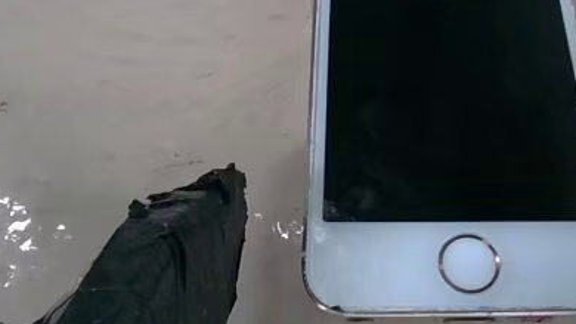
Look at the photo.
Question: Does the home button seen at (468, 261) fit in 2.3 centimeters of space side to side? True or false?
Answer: True

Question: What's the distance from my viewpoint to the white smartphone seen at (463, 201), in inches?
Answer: 4.1 inches

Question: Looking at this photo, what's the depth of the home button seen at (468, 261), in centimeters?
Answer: 9.9 centimeters

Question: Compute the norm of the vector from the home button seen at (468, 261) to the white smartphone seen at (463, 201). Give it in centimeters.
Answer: 1.0 centimeters

